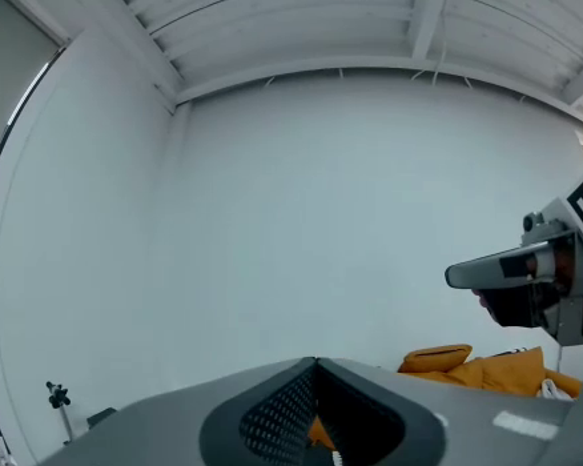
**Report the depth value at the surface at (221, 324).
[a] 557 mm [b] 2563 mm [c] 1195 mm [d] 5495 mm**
c

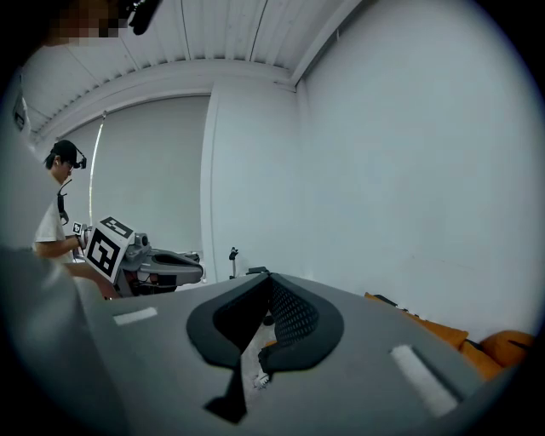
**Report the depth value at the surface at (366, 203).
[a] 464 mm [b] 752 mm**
b

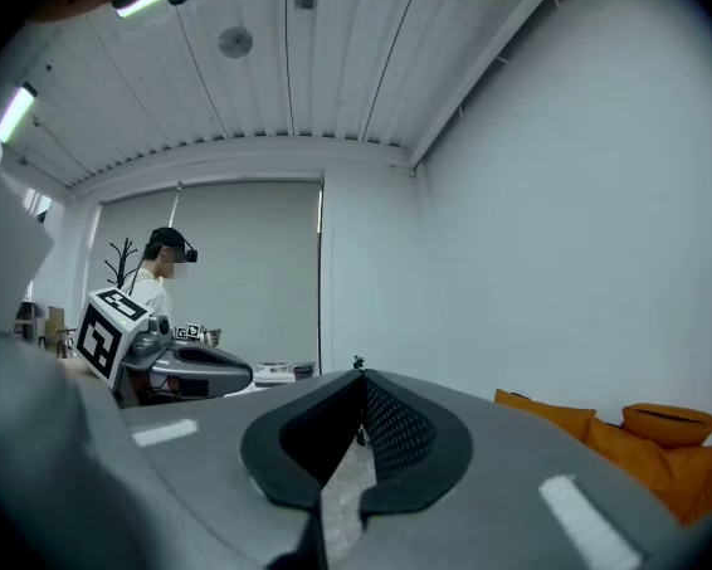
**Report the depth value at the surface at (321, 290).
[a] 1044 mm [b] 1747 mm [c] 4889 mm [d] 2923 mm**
b

